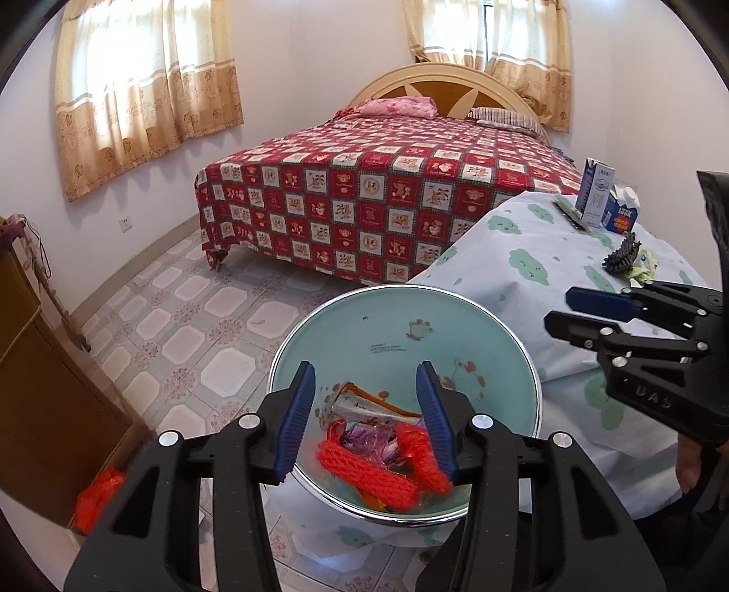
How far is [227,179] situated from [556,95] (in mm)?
2631

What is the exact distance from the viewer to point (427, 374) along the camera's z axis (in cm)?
10.4

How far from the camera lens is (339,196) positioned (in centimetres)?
85.4

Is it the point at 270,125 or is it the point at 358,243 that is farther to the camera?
the point at 270,125

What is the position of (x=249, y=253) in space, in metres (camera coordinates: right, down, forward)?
(-0.673, -0.266, 1.525)

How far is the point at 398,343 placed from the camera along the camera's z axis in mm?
332

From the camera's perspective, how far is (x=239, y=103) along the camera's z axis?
1.747 m

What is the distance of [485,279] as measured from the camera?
0.317 m

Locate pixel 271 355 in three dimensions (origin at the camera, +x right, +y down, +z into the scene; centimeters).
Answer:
(-34.7, 20.6, 98.7)

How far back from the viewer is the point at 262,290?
49.86 inches

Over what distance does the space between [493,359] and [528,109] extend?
262.0 cm

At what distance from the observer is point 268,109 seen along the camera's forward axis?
212.4cm

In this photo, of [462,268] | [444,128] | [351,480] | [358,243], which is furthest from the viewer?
[444,128]

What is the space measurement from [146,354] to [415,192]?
4.169 ft

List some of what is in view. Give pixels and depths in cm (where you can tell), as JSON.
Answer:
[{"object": "red net bag", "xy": [365, 474]}, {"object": "red quilt", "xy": [387, 182], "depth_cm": 75.8}, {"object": "red plastic bag", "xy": [422, 456]}, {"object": "round pale-green trash bin", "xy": [456, 319], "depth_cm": 28.6}]

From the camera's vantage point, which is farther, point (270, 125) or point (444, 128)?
point (270, 125)

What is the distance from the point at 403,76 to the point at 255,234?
7.127ft

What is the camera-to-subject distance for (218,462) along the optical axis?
56 mm
